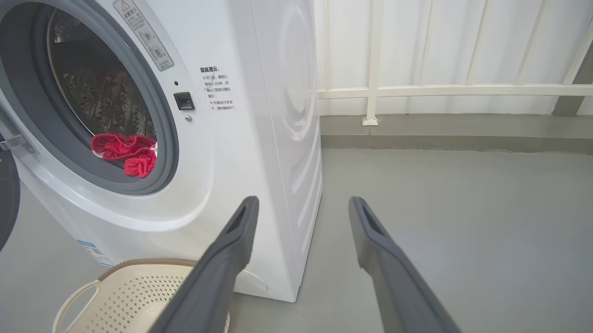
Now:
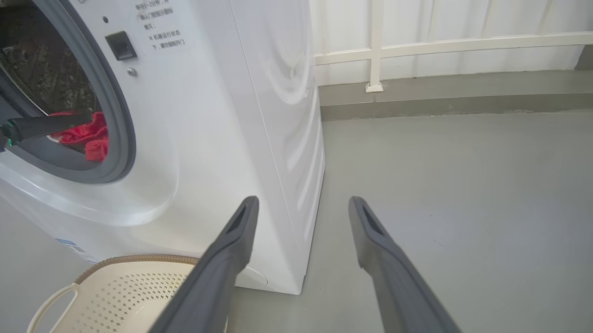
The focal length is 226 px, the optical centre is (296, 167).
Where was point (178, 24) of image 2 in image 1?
[232, 97]
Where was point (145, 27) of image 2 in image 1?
[209, 96]
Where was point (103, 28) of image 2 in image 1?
[173, 88]
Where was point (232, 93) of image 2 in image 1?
[260, 139]
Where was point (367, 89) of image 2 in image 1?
[363, 122]
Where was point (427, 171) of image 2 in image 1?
[413, 200]
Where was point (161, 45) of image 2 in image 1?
[217, 108]
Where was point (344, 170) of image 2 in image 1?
[339, 194]
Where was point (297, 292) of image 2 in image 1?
[293, 300]
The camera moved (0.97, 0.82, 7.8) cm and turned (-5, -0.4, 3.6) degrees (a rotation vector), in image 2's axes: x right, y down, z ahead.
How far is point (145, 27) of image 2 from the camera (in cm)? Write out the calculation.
Match in image 1: (209, 96)
Lens distortion: too large to triangulate
Estimated depth ≈ 15.1 cm
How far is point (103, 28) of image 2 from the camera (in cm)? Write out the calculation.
Match in image 1: (173, 88)
Lens distortion: too large to triangulate
Estimated depth ≈ 17.6 cm
